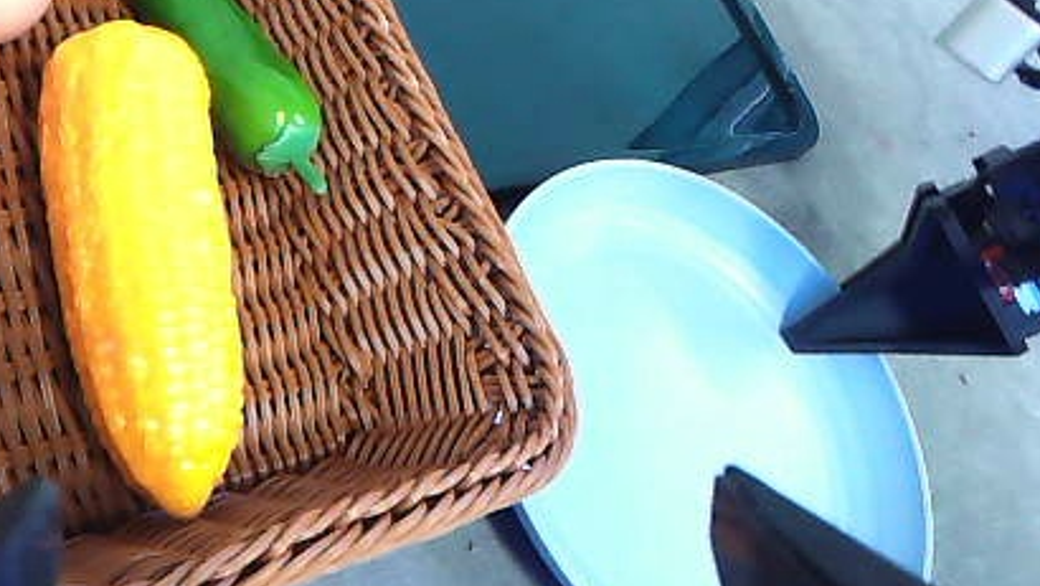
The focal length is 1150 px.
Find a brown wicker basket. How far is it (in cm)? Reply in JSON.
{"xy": [407, 371], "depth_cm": 34.8}
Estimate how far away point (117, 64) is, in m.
0.31
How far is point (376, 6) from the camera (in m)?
0.37
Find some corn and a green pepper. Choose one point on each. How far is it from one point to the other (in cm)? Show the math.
Corn: pixel (125, 125), depth ≈ 30.5 cm
Green pepper: pixel (265, 110), depth ≈ 34.7 cm
Gap in the image plane ≈ 3.3 cm
Depth gap = 34.7 − 30.5 = 4.2 cm
Total distance = √(gap in the image plane² + depth gap²) = √(3.3² + 4.2²) = 5.3 cm
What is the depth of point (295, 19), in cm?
38.2
